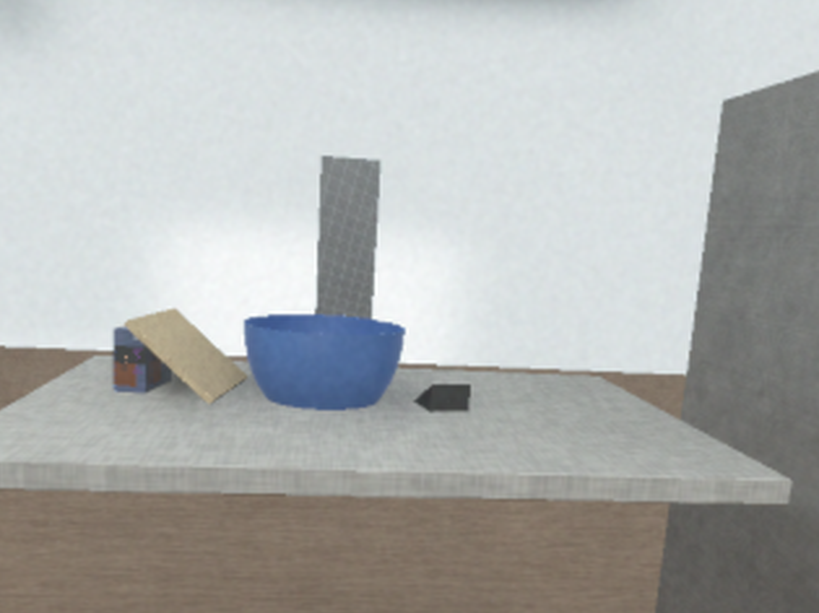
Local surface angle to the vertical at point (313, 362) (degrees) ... 11
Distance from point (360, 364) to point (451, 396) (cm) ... 14
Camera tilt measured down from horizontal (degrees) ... 5
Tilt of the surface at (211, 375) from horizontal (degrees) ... 41
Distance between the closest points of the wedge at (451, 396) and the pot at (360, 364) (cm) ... 4
